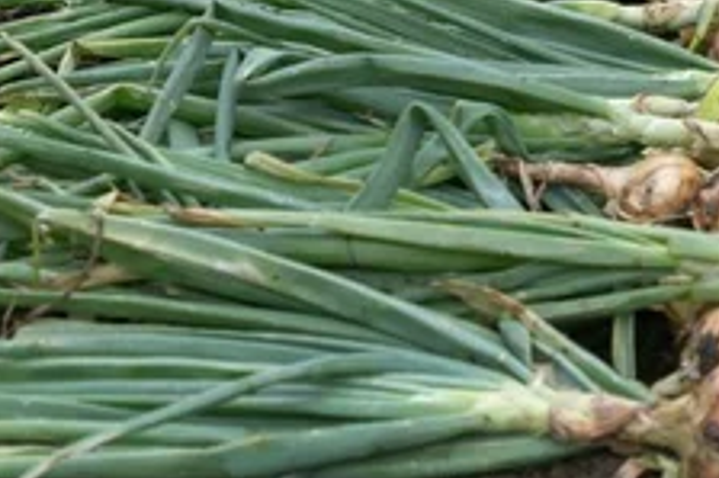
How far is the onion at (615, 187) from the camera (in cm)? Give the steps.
Edges: (507, 170), (705, 170)
Real size ≈ 20.1 cm
Apparent size = 705 - 507 = 198 px
Focal length ≈ 2970 px
Depth = focal length * real size / apparent size = 2970 * 20.1 / 198 = 301.5 cm
